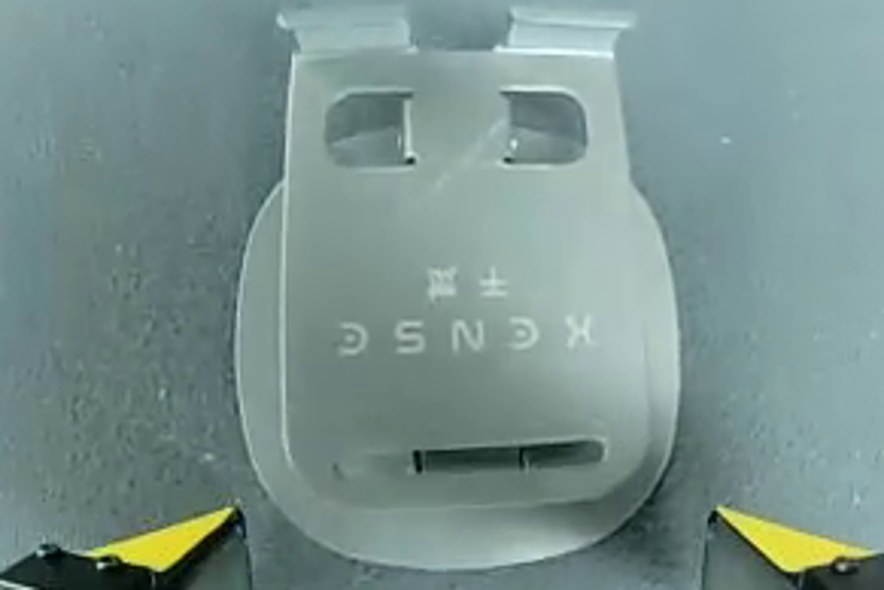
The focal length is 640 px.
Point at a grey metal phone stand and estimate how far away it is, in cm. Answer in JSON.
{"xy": [448, 342], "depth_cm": 10.0}
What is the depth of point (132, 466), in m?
0.113
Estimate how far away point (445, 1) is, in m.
0.132
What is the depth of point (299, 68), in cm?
10.5
